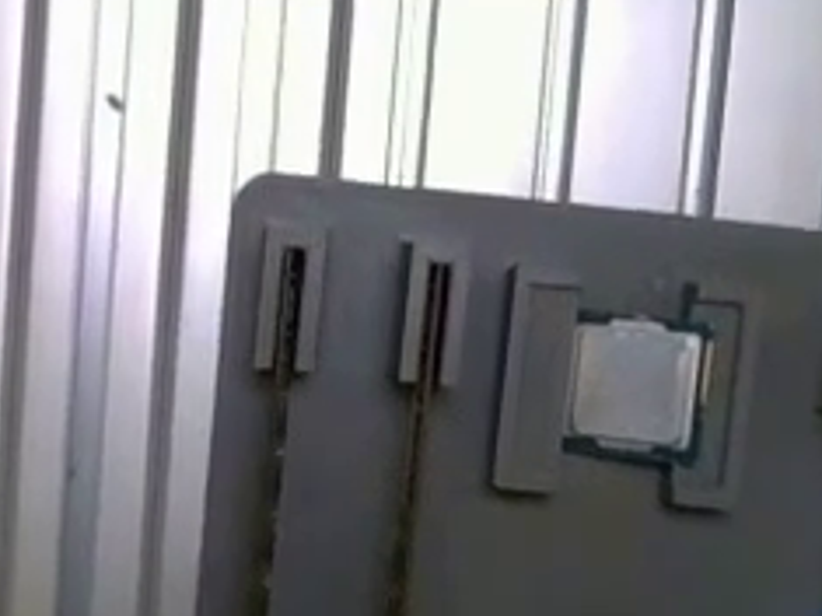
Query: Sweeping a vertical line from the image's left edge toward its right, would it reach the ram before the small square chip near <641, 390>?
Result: Yes
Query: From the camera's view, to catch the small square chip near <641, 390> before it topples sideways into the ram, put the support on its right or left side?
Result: Left
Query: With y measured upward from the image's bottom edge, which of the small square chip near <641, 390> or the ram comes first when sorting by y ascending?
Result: The ram
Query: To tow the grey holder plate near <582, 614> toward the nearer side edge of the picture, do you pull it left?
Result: No
